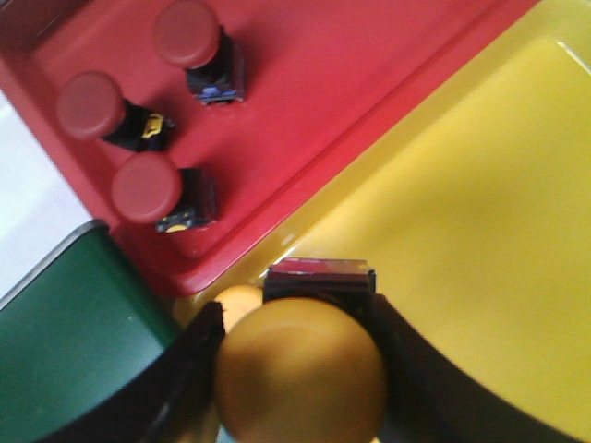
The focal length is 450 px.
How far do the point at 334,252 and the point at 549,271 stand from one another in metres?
0.13

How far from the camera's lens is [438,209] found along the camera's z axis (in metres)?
0.30

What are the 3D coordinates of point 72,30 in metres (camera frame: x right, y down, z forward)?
(-0.168, -0.137, 0.349)

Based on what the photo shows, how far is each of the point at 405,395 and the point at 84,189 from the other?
0.905 feet

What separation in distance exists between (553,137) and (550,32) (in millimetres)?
69

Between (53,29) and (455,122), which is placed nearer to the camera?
(455,122)

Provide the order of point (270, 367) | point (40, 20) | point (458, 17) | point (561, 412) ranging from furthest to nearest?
point (40, 20)
point (458, 17)
point (561, 412)
point (270, 367)

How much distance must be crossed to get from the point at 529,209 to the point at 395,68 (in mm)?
125

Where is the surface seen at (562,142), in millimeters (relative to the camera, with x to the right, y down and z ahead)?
(170, -43, 289)

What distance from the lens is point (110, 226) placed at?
0.956 ft

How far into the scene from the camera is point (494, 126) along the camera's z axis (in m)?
0.30

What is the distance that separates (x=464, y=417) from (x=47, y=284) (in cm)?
24.9

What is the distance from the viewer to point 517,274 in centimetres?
28.4

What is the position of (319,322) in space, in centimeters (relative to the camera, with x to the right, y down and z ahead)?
(0.5, 2.2, 9.0)

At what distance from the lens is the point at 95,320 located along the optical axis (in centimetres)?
24.9

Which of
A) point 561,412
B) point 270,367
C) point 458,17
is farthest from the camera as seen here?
point 458,17

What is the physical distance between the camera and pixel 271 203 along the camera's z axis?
0.28 meters

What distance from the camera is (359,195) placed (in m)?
0.30

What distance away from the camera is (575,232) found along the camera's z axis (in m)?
0.28

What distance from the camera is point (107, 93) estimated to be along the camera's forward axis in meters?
0.26

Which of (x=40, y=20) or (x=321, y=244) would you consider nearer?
(x=321, y=244)

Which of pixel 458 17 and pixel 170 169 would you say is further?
pixel 458 17

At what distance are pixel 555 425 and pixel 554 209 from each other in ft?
0.42
